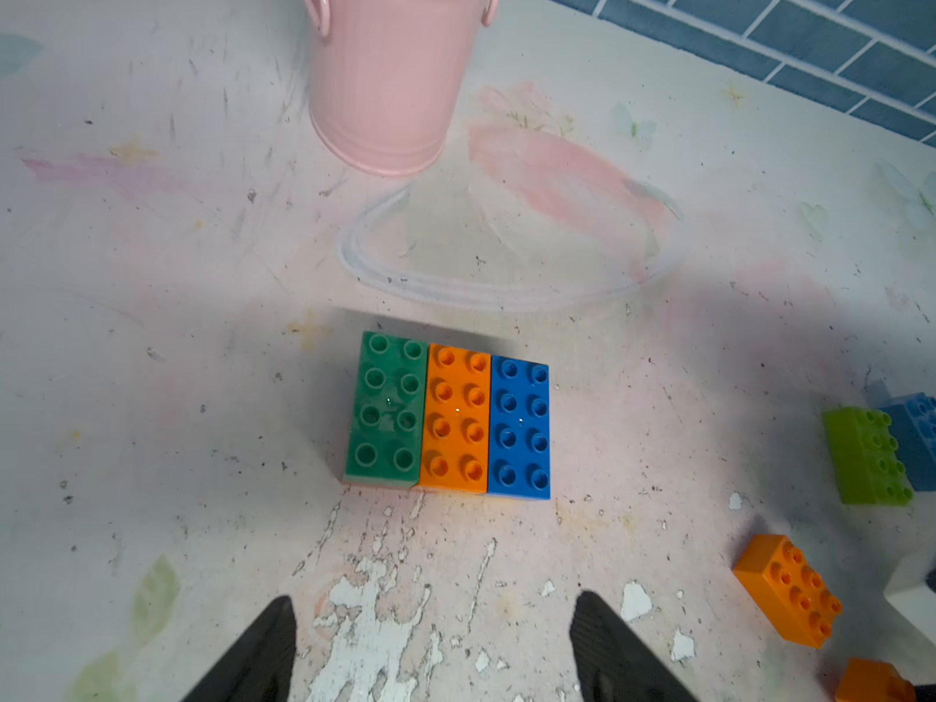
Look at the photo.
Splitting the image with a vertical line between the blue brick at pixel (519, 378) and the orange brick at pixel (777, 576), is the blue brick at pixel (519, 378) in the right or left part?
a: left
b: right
a: left
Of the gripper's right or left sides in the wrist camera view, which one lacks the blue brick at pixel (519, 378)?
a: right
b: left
b: left
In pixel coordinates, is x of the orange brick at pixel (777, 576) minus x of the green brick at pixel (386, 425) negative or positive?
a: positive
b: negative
a: positive
